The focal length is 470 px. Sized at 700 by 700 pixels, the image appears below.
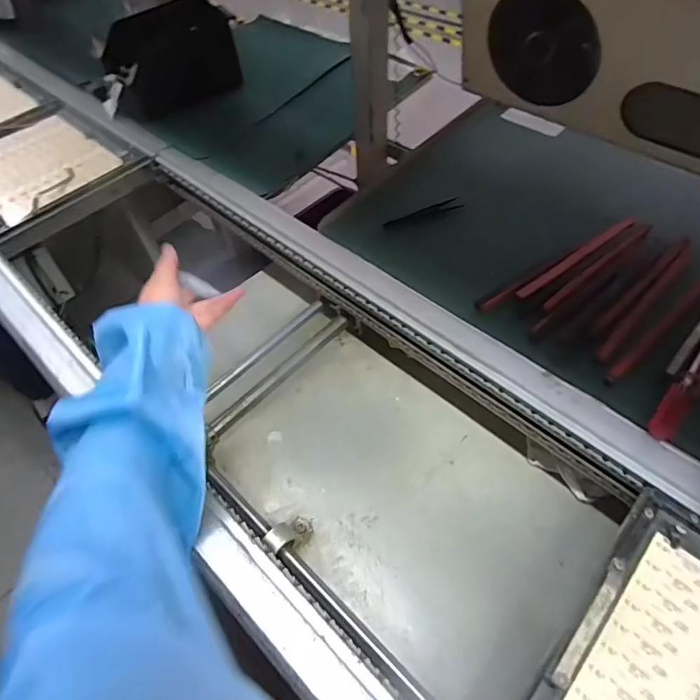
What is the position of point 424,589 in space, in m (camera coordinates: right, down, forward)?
(0.076, 0.246, 0.488)

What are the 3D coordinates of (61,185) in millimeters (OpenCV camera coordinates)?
(-464, -264, 743)

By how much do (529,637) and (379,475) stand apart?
0.700 feet

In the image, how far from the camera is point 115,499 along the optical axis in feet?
1.056

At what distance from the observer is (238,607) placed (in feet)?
1.260

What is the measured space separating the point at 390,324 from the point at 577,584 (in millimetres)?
335

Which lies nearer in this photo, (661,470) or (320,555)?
(661,470)

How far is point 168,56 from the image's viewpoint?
855mm

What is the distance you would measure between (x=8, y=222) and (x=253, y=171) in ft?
1.236

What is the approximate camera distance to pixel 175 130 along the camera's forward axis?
82.8cm

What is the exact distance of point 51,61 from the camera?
3.187 feet

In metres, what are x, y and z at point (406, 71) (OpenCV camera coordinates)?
(0.101, -0.502, 0.844)

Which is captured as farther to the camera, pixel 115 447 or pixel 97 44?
pixel 97 44

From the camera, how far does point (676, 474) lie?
0.434 metres

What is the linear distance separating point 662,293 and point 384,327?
320mm

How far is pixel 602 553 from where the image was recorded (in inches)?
19.14

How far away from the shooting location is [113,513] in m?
0.314

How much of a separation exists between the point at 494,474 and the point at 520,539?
75mm

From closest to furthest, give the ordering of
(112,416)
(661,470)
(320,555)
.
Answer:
(112,416)
(661,470)
(320,555)

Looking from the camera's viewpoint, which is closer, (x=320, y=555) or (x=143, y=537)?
(x=143, y=537)

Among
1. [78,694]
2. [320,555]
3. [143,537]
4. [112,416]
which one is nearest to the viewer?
[78,694]

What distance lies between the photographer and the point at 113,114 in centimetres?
83.6

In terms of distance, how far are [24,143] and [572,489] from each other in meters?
1.037
